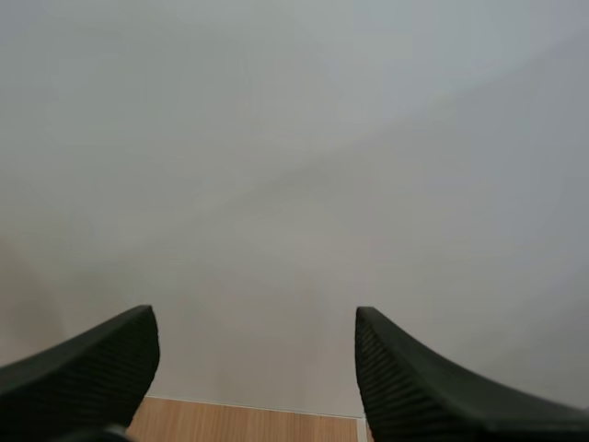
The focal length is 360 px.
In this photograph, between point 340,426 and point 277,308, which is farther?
point 340,426

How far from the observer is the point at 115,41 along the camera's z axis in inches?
7.89

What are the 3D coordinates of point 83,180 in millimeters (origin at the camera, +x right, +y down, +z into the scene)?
(-152, -32, 252)

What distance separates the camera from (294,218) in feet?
0.875

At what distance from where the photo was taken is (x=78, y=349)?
0.079 m

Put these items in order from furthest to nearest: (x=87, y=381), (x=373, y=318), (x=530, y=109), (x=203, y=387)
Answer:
1. (x=203, y=387)
2. (x=530, y=109)
3. (x=373, y=318)
4. (x=87, y=381)

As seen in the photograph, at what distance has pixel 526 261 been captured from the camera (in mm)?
286

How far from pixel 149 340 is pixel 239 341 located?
26.7 cm

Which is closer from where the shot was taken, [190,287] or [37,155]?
[37,155]

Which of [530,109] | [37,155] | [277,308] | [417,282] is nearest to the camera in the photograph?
[530,109]

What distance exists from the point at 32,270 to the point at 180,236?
5.77 inches

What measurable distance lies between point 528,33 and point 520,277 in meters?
0.192

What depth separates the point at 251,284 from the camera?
31.0 cm

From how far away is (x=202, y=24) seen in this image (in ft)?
0.639

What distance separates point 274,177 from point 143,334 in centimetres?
15.9

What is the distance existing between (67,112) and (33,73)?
0.086ft

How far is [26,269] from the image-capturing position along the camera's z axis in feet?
1.013

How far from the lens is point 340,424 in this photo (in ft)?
1.452

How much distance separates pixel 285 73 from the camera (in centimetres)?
20.8

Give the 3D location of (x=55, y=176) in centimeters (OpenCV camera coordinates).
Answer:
(-17.1, -3.4, 25.1)

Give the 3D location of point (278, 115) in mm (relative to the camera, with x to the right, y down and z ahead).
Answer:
(-11, -68, 222)

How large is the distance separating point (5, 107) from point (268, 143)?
166 mm

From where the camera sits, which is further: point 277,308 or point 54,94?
point 277,308
